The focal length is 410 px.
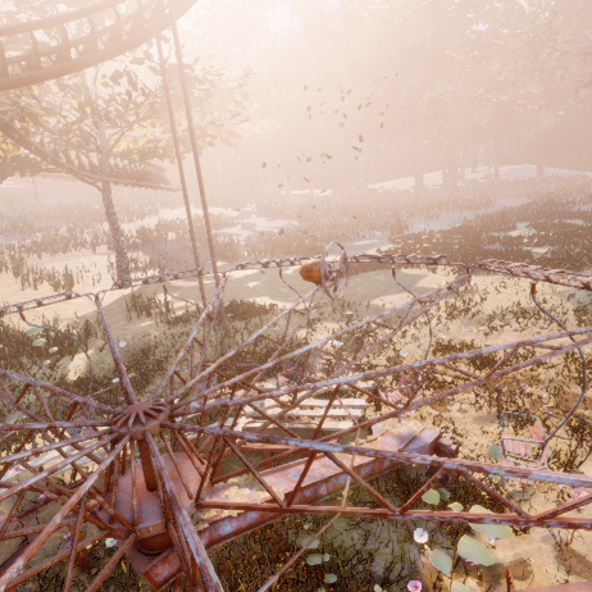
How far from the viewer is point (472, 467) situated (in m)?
2.53

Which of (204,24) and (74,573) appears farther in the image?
(204,24)

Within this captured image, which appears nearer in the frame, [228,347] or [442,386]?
[442,386]

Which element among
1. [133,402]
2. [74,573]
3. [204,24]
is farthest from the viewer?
[204,24]

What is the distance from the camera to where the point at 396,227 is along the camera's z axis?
3866cm

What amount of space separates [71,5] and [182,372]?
62.0ft

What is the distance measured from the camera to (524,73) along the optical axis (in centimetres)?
5296

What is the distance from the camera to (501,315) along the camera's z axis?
1366 centimetres

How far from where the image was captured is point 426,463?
2.68m

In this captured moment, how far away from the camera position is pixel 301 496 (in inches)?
222

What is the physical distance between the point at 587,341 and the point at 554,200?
4456 cm

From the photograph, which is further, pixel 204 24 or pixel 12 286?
pixel 204 24

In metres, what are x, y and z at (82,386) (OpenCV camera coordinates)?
(-6.94, 2.89, 13.76)

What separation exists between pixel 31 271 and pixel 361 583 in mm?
26602

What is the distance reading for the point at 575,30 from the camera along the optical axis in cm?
6003

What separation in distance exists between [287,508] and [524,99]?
245 ft

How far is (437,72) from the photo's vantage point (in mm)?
51298

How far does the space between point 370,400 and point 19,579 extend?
814cm

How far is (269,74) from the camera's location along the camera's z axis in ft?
169

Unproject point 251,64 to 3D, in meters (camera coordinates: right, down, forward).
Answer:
(-6.52, -34.35, 58.51)

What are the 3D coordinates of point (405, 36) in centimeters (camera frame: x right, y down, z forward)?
(1519, -3601, 5405)

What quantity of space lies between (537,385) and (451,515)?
8726 mm

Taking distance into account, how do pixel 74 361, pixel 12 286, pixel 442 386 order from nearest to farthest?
pixel 442 386 < pixel 74 361 < pixel 12 286
